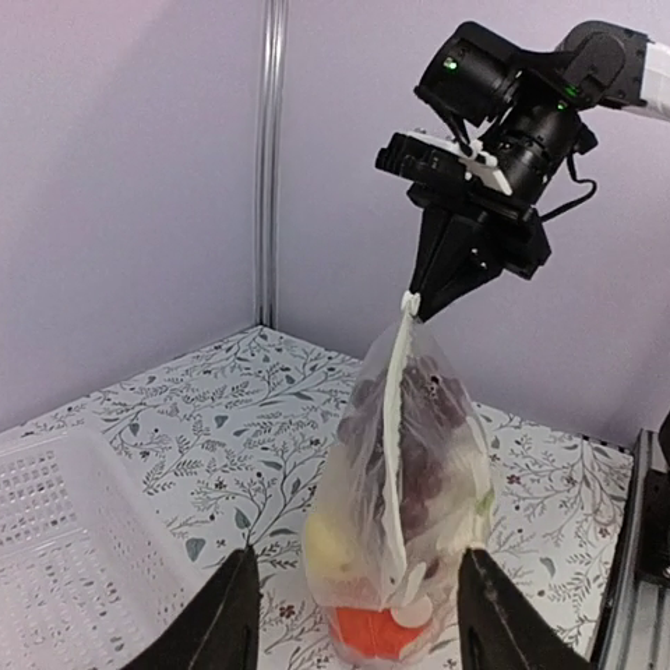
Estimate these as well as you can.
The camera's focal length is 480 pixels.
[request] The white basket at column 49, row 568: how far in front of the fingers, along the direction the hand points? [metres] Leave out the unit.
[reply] 0.150
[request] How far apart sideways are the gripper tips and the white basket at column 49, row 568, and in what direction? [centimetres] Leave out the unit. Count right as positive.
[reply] -29.0
